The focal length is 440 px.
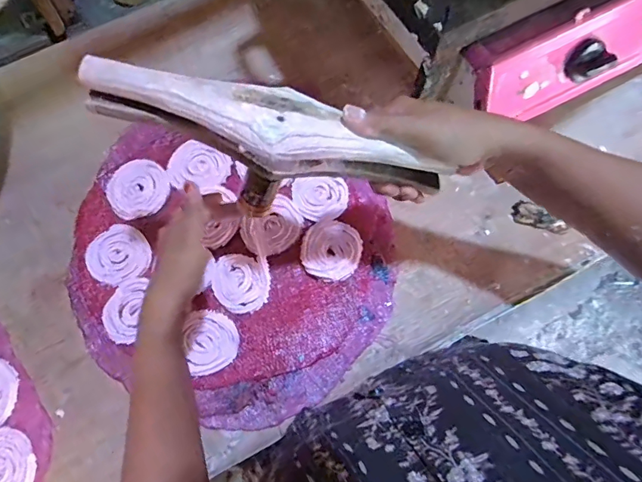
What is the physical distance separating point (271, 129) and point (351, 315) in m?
0.26

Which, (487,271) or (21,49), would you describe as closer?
(487,271)

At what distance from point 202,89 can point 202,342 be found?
28.5 centimetres

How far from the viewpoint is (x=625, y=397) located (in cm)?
28.4

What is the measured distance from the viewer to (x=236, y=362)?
1.587ft

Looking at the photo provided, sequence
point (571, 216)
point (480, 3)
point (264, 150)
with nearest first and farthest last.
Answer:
point (264, 150)
point (571, 216)
point (480, 3)

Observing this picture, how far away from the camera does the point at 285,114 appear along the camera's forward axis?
32.9 centimetres

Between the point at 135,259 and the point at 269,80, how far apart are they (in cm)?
31.3

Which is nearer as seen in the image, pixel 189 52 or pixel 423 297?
pixel 423 297

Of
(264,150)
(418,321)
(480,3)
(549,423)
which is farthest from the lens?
(418,321)

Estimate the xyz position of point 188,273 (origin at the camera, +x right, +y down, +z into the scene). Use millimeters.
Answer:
(-113, 28, 364)

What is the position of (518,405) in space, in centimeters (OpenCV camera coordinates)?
(12.4, 10.4, 29.2)

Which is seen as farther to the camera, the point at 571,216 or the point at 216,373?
the point at 216,373

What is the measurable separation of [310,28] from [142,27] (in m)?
0.26

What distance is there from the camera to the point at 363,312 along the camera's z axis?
0.51 m

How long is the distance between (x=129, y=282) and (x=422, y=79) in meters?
0.41

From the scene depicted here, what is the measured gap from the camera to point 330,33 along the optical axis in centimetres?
68.8

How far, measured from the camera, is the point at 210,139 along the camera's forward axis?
13.25 inches

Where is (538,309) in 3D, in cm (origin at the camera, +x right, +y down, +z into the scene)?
(68.8, 21.8, 147.8)

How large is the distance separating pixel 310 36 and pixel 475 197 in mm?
361

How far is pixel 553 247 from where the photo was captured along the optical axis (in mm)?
556

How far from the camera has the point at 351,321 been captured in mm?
508

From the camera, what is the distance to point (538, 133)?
35.2cm
